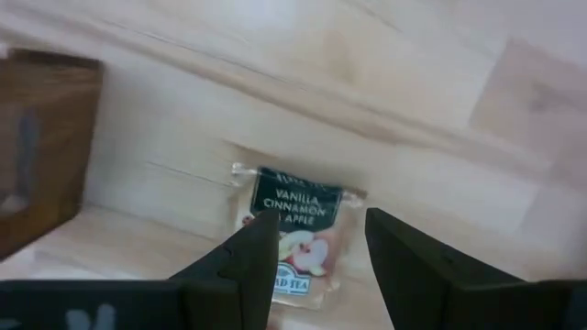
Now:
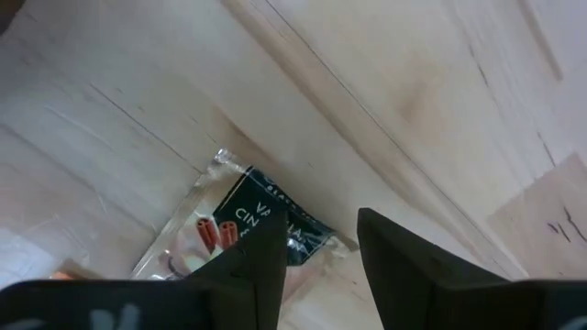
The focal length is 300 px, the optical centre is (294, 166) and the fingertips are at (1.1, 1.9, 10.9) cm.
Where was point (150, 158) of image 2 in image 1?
[193, 189]
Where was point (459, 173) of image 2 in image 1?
[419, 101]
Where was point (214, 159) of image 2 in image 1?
[232, 173]
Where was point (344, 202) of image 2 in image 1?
[338, 163]
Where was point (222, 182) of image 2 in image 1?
[245, 186]
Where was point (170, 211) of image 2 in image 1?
[221, 221]
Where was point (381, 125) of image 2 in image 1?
[335, 96]
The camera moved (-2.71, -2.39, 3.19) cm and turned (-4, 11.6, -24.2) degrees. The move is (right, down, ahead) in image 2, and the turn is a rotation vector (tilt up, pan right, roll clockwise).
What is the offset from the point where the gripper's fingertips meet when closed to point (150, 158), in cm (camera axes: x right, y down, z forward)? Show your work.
In image 1: (193, 189)
Lens distortion: small
Corrected for the turn = (193, 189) rotated by (4, -11.6, 24.2) degrees = (125, 109)
Shift in y = 109 - 158 = -49 px
Pixels from centre = 109 - 166 = -57 px
Depth = (focal length · move down - pixels from centre · move ahead) / shift = (300 · (-2.39) - (-57) · 3.19) / (-49) = (-717 - (-181.83)) / (-49) = -535.17 / (-49) = 10.9 cm
Right of the camera = (x - centre x) · depth / focal length = (150 - 294) · 10.9 / 300 = -5.2 cm
Down from the camera = (y - centre y) · depth / focal length = (158 - 166) · 10.9 / 300 = -0.3 cm
Offset = (right, down, depth) - fingertips = (-5.2, -0.3, 10.9) - (1.1, 1.9, 10.9) = (-6.3, -2.2, 0.0) cm
Between the fingers? no
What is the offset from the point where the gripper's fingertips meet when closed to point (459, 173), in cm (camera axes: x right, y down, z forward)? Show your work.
In image 1: (419, 101)
Lens distortion: small
Corrected for the turn = (419, 101) rotated by (4, -11.6, 24.2) degrees = (374, 126)
Shift in x = 374 - 459 = -85 px
Pixels from centre = 374 - 294 = 80 px
Depth = (focal length · move right - pixels from centre · move ahead) / shift = (300 · (-2.71) - 80 · 3.19) / (-85) = (-813 - 255.2) / (-85) = -1068.2 / (-85) = 12.6 cm
Right of the camera = (x - centre x) · depth / focal length = (459 - 294) · 12.6 / 300 = 6.9 cm
Down from the camera = (y - centre y) · depth / focal length = (173 - 166) · 12.6 / 300 = 0.3 cm
Offset = (right, down, depth) - fingertips = (6.9, 0.3, 12.6) - (1.1, 1.9, 10.9) = (5.8, -1.6, 1.7) cm
Between the fingers? no
